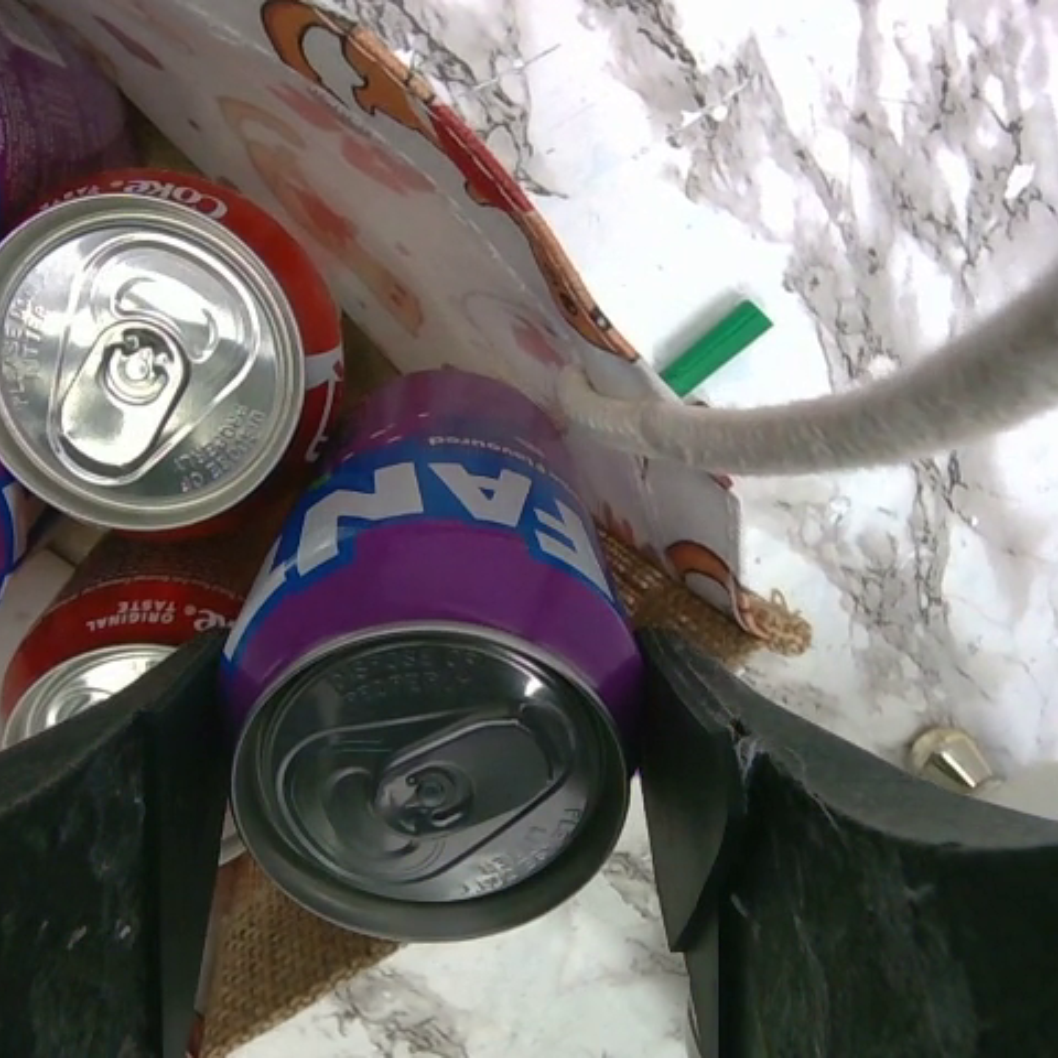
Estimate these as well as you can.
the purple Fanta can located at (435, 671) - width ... 0.06 m
